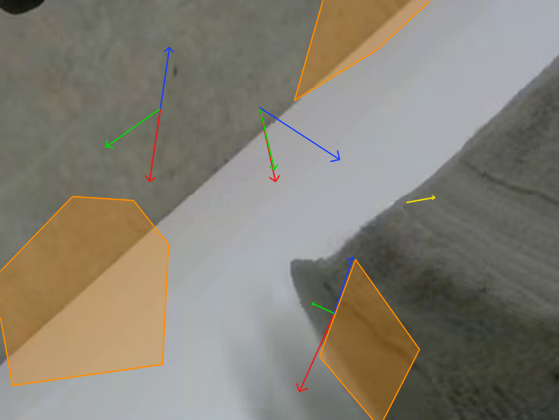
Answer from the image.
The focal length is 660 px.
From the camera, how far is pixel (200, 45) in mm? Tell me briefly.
Pixel (200, 45) is at a depth of 592 mm.

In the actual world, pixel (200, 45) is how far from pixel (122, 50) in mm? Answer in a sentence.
The actual distance between pixel (200, 45) and pixel (122, 50) is close to 70 mm.

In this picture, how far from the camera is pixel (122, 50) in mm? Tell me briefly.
The z-distance from the camera to pixel (122, 50) is 581 mm.

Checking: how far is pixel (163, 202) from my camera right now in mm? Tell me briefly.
The picture puts pixel (163, 202) at a depth of 605 mm.

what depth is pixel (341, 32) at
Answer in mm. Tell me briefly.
The camera sees pixel (341, 32) at a depth of 612 mm.

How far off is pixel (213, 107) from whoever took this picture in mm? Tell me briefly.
The camera's distance to pixel (213, 107) comes out to 600 mm.

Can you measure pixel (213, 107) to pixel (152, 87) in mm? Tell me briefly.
The straight-line distance between pixel (213, 107) and pixel (152, 87) is 59 mm.

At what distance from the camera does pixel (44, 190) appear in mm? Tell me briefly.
The camera is separated from pixel (44, 190) by 584 mm.

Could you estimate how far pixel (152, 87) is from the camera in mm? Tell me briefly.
The picture puts pixel (152, 87) at a depth of 589 mm.

